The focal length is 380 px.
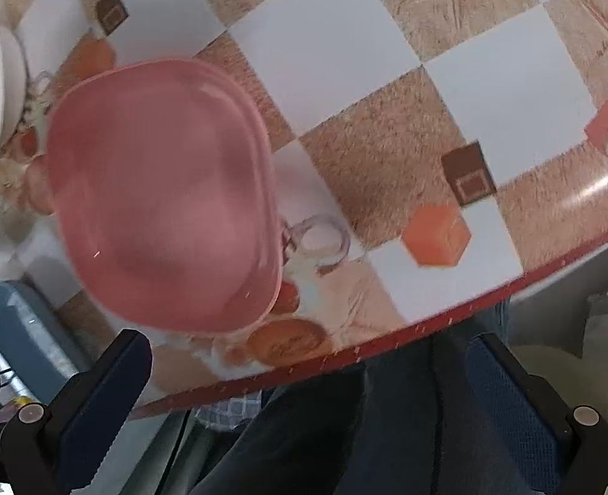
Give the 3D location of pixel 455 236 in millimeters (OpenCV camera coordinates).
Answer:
(68, -5, 161)

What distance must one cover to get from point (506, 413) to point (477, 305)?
0.10 m

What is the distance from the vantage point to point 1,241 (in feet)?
0.84

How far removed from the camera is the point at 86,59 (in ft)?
0.56

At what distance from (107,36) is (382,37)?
0.15 meters

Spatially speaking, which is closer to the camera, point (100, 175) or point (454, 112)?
point (454, 112)

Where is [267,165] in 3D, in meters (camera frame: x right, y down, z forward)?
(-0.016, -0.036, 0.166)

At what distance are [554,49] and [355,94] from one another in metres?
0.09

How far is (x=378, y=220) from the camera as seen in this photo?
16.8cm

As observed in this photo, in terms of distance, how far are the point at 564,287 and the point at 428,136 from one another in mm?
660

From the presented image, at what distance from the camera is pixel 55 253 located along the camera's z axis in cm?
23.7

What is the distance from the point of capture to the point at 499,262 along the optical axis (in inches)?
6.29

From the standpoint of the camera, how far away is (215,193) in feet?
0.58

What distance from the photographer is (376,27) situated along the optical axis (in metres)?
0.13

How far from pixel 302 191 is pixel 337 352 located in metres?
0.09

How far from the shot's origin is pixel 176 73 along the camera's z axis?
15.4cm

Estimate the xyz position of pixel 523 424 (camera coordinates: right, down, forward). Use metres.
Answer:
(0.050, 0.042, 0.070)

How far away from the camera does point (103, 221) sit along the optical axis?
202 mm

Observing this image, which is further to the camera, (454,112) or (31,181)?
(31,181)

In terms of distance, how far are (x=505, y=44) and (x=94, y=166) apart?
0.705 feet
